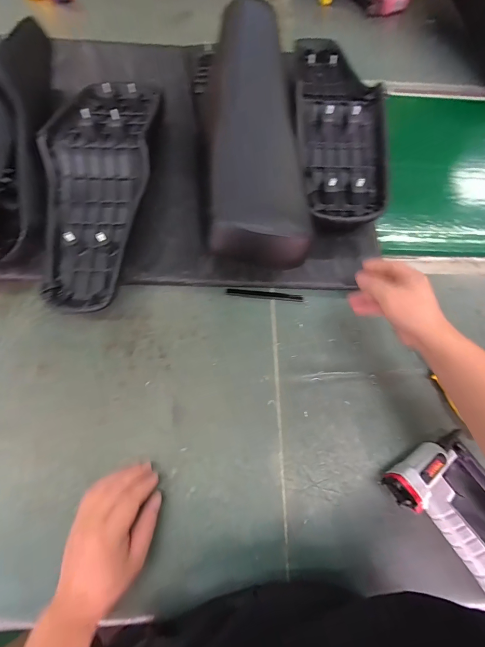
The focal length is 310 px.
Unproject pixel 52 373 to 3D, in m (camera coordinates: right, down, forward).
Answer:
(-0.298, 0.078, 0.489)

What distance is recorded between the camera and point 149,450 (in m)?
0.450

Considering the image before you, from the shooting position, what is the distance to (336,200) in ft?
1.864

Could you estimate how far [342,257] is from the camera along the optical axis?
0.570 metres

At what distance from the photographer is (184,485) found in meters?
0.436

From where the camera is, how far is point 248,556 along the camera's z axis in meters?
0.402

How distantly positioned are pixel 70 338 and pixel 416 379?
567 mm

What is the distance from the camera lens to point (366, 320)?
1.721 ft

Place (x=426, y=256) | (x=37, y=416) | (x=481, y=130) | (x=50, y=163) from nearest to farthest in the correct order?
1. (x=37, y=416)
2. (x=50, y=163)
3. (x=426, y=256)
4. (x=481, y=130)

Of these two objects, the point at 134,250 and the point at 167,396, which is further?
the point at 134,250

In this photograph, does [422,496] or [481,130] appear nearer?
[422,496]

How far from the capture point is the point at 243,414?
478 mm

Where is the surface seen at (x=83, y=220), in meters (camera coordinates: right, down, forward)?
(-0.262, -0.169, 0.514)

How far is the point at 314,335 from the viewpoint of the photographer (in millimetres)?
534

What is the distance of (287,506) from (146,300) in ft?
1.277

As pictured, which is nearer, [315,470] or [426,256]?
[315,470]

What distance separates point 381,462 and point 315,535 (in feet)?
0.457

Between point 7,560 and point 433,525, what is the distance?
0.552 m

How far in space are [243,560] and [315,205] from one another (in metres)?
0.564

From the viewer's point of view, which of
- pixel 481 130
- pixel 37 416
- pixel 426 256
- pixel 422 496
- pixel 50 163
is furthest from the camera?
pixel 481 130

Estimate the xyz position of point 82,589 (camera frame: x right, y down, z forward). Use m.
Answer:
(-0.167, 0.277, 0.326)

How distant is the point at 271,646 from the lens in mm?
261

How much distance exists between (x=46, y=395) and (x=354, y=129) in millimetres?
705
